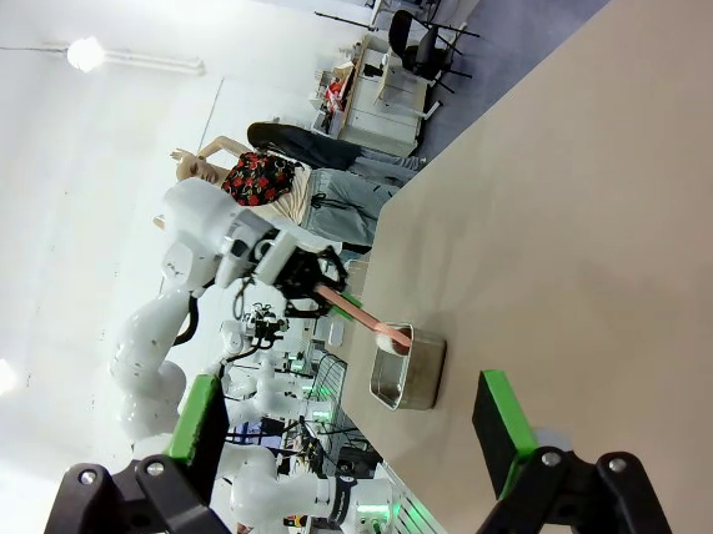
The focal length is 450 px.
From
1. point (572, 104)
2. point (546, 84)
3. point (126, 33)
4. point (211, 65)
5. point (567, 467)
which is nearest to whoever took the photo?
point (567, 467)

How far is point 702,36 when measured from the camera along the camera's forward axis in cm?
24.7

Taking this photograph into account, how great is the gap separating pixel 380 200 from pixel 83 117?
3.616m

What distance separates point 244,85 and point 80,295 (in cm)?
270.2

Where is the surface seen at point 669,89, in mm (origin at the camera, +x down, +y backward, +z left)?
(-146, -287, -257)

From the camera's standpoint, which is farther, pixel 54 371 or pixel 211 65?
pixel 211 65

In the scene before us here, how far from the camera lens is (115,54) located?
12.664ft

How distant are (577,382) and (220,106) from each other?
4608 mm

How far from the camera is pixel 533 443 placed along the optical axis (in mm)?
100

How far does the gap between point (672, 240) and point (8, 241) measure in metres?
4.937

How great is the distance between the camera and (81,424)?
372.1 cm

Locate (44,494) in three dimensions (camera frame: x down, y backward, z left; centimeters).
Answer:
(235.9, -343.9, 323.2)

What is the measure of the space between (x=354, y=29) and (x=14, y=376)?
15.156ft

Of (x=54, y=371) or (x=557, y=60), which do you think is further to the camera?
(x=54, y=371)

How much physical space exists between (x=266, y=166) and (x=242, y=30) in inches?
93.72

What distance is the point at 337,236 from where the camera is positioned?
6.623 ft

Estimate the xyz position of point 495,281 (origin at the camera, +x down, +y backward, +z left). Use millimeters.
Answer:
(18, -537, -170)

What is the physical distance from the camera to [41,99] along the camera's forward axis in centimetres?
367.9

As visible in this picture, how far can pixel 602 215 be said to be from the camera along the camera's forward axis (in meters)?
0.361

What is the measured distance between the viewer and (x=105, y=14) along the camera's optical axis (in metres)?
3.308

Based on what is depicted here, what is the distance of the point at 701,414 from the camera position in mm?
211

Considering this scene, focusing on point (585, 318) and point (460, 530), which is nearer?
point (585, 318)

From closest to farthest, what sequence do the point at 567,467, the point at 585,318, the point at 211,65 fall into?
the point at 567,467 → the point at 585,318 → the point at 211,65
